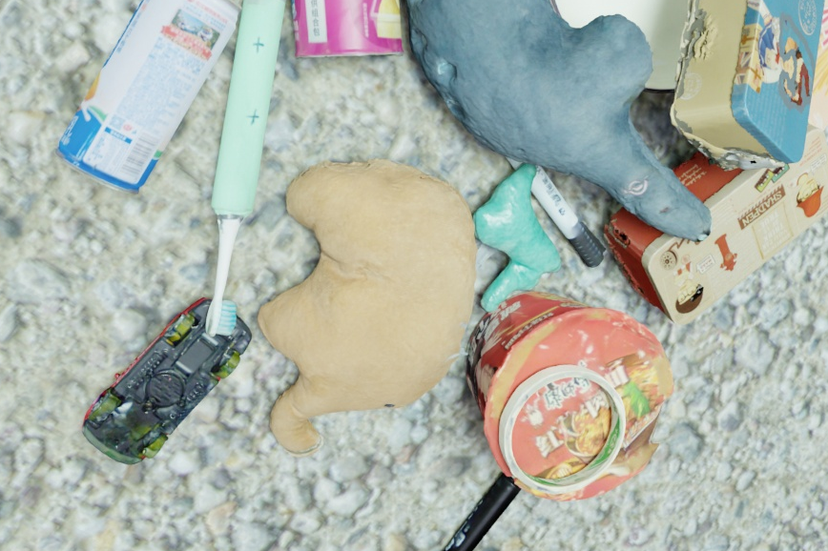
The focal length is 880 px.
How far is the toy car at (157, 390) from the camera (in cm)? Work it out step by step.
Endpoints: (233, 304), (99, 450)
True size ≈ 13.1 cm
Size in pixels = √((233 − 99)² + (450 − 304)²) = 198 px
Distance from the camera = focal length × true size / size in pixels = 880 × 13.1 / 198 = 58.2 cm
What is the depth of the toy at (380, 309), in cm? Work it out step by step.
Endpoints: (317, 164), (317, 450)
True size ≈ 19.6 cm
Size in pixels = 450 − 164 = 286 px
Distance from the camera = focal length × true size / size in pixels = 880 × 19.6 / 286 = 60.3 cm
